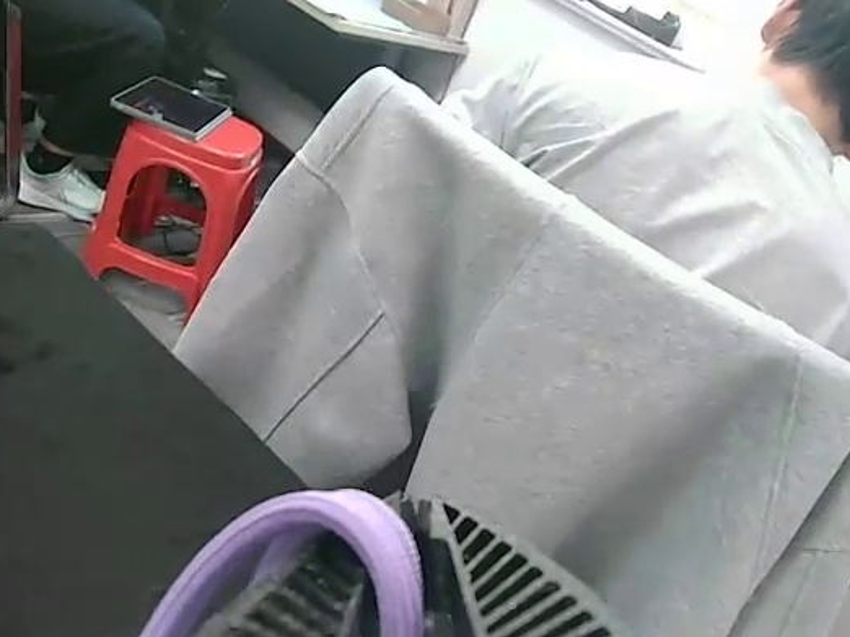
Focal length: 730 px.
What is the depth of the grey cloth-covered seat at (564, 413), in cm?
54.0
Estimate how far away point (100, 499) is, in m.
0.408
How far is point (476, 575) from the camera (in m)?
0.106
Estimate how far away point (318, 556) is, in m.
0.109
